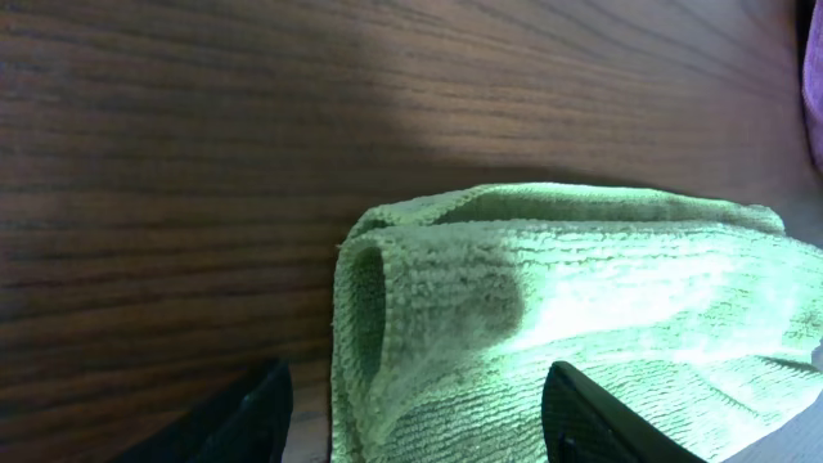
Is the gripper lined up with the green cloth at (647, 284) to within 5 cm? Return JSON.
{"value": false}
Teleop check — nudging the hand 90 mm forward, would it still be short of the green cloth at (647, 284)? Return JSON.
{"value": false}
